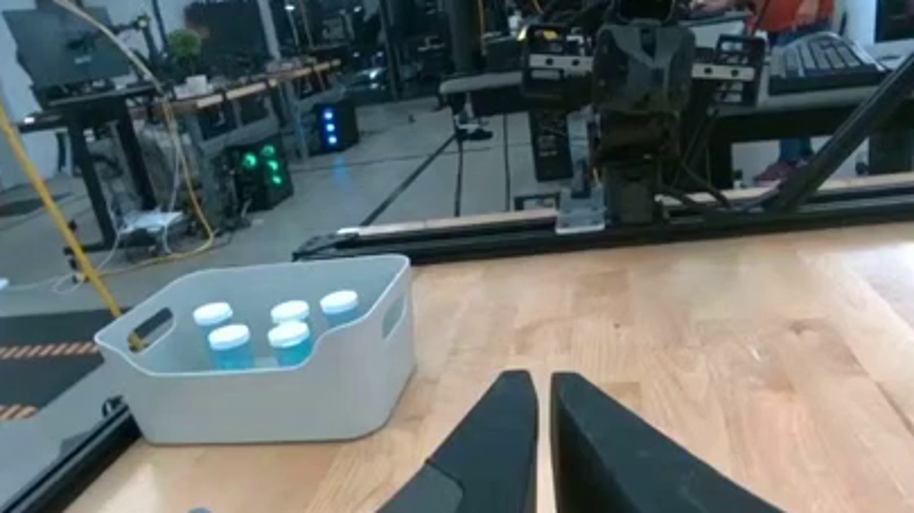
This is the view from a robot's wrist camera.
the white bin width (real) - 7.8 inches
